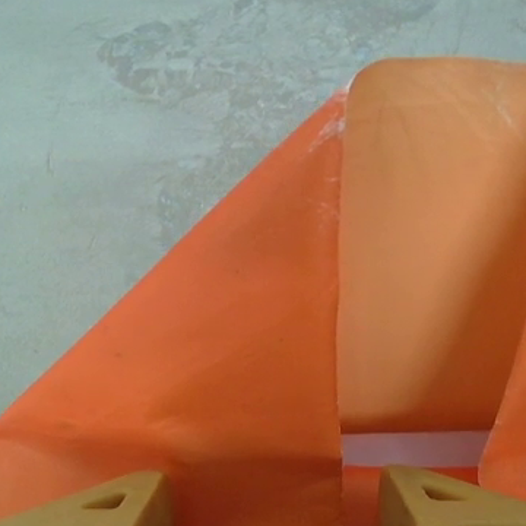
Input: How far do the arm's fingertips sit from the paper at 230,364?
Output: approximately 0.026 meters
